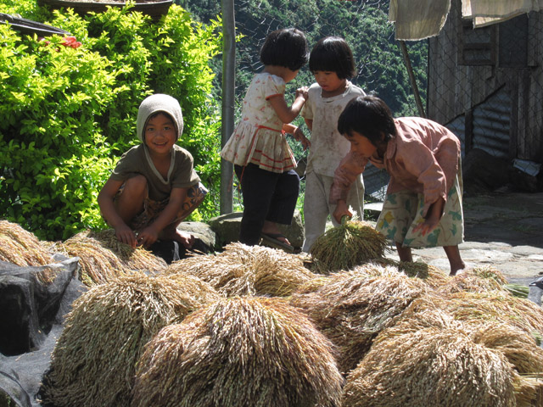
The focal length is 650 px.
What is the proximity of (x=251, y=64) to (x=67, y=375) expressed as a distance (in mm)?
5959

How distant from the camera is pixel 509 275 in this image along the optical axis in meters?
5.07

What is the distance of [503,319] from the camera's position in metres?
2.74

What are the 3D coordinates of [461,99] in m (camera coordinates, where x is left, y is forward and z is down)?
(-3.61, 12.45, -1.98)

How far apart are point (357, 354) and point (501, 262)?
11.3ft

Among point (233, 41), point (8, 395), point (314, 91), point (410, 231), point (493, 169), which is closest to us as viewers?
point (8, 395)

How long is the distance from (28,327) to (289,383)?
4.61ft

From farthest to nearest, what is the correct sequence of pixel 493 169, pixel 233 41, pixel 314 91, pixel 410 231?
pixel 493 169 → pixel 233 41 → pixel 314 91 → pixel 410 231

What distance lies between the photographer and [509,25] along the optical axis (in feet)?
34.7

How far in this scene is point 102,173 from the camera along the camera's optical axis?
504 centimetres

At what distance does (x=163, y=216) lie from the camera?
15.1 feet

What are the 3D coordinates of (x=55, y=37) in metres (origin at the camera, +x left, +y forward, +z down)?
(1.68, 5.09, -1.29)

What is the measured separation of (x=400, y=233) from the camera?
451cm

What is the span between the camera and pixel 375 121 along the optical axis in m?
3.97

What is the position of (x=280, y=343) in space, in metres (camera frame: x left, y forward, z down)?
(-0.03, 2.30, 0.49)

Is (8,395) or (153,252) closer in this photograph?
(8,395)

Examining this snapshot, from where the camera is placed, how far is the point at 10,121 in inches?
183

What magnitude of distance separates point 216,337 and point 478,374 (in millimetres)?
903

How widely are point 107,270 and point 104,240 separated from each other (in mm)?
413

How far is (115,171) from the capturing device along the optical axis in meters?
4.64

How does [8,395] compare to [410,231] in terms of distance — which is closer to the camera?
[8,395]

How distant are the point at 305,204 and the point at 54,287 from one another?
2.39 metres

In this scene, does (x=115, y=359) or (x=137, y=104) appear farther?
(x=137, y=104)
